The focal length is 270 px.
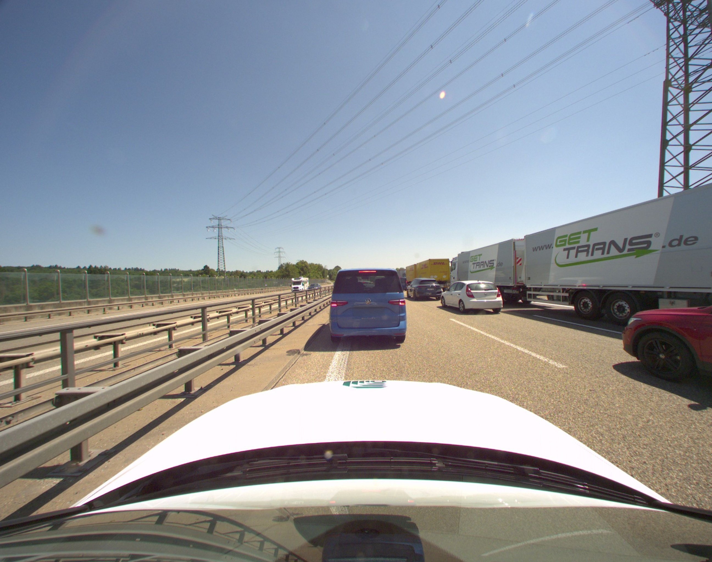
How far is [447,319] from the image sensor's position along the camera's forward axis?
10.4m

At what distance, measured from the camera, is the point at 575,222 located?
998 centimetres

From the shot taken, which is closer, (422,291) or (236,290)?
(422,291)

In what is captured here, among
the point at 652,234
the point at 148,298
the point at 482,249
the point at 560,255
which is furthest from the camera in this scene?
the point at 148,298

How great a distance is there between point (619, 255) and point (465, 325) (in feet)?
17.1

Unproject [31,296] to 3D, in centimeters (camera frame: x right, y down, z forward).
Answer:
(-2355, 120, 1903)

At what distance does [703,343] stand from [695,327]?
8.5 inches

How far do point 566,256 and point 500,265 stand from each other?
16.3 ft

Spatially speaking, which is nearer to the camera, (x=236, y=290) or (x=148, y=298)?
(x=148, y=298)

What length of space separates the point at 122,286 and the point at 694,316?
36.3m

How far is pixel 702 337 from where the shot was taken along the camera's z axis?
3.49 meters

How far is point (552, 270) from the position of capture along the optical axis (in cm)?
1124

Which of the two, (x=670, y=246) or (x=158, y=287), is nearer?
(x=670, y=246)

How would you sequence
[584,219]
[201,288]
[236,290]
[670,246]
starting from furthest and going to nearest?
[236,290] > [201,288] > [584,219] > [670,246]

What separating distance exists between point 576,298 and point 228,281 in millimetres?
48549

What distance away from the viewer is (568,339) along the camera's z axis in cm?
661

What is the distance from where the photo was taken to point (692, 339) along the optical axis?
142 inches

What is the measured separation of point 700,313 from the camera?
3.55m

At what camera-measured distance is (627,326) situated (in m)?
4.48

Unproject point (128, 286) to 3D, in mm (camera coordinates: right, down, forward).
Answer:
(-23512, 730, 26919)

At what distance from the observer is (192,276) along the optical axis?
37139mm

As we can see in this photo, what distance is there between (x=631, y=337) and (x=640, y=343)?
176mm

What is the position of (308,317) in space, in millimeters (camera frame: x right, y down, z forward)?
(-2138, 1553, 10912)
